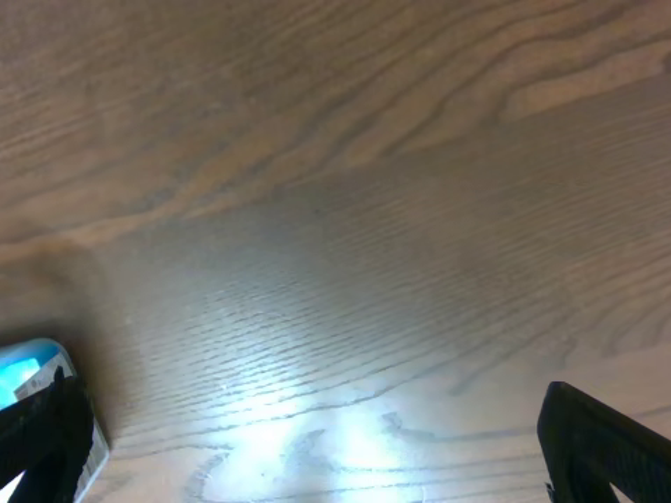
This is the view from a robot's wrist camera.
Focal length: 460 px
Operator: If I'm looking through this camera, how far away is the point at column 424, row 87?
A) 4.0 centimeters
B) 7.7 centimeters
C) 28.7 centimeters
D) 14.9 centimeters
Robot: C) 28.7 centimeters
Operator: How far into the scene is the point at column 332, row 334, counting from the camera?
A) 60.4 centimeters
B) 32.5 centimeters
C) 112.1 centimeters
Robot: B) 32.5 centimeters
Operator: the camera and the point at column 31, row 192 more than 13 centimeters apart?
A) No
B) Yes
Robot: B) Yes
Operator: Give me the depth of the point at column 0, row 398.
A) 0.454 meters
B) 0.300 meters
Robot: B) 0.300 meters
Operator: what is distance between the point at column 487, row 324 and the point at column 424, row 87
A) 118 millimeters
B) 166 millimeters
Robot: B) 166 millimeters
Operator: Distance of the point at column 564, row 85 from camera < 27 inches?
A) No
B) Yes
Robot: B) Yes
